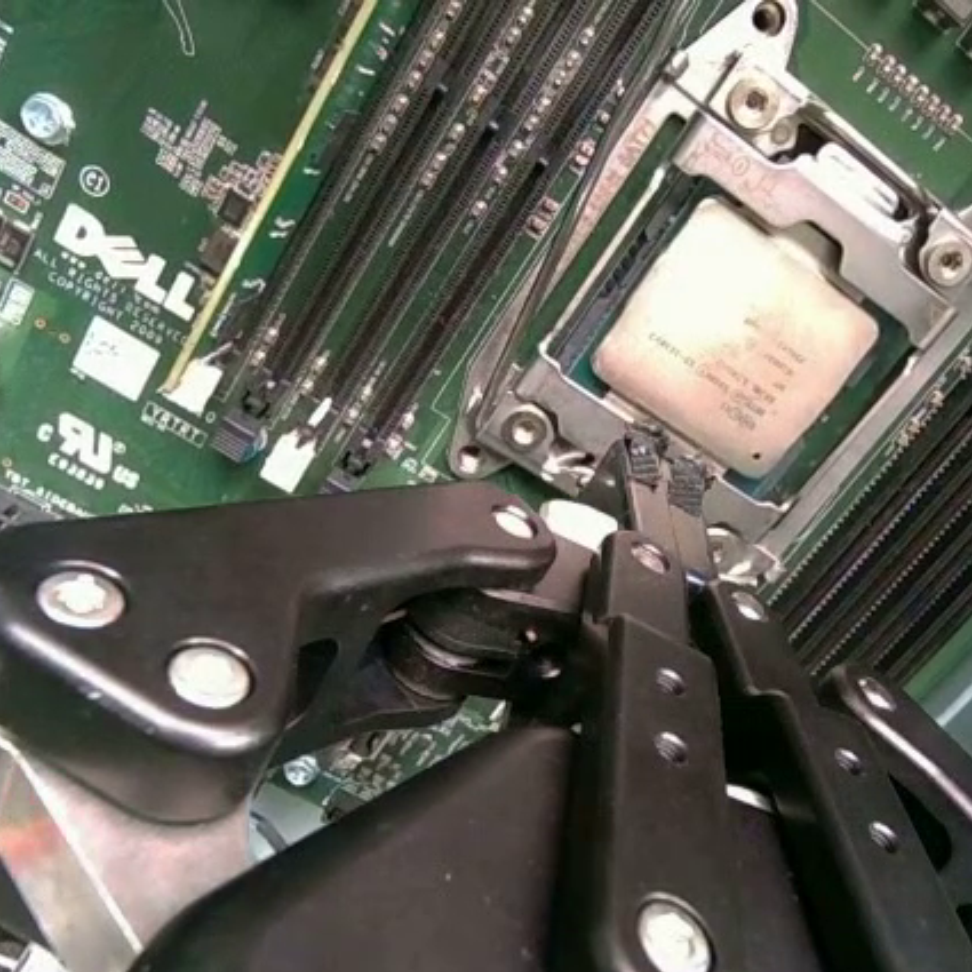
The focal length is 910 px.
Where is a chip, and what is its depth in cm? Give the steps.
Pixel: (733, 344)
Edges: (648, 276), (825, 406)
Size in pixels = √((825 − 648)² + (406 − 276)²) = 220 px
Physical size ≈ 4.2 cm
Depth = focal length × physical size ÷ size in pixels = 910 × 4.2 ÷ 220 = 17.4 cm
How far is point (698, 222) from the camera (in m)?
0.158
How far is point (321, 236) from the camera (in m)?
0.159
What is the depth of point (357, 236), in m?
0.160
